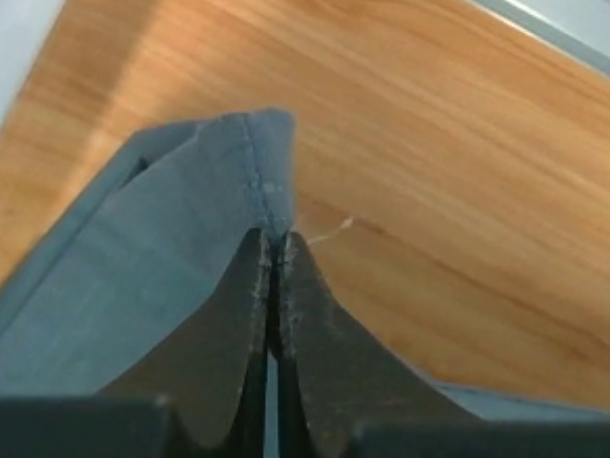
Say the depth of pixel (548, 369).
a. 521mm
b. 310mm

b

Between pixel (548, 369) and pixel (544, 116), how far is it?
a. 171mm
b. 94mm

b

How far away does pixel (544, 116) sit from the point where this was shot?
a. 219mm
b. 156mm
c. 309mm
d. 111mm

c

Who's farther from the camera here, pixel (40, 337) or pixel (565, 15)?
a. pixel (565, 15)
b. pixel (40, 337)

a

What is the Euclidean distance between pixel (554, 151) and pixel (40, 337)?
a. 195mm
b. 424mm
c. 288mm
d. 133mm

a

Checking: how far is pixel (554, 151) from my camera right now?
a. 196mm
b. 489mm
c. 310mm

c

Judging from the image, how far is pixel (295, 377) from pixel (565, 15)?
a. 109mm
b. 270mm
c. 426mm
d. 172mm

b

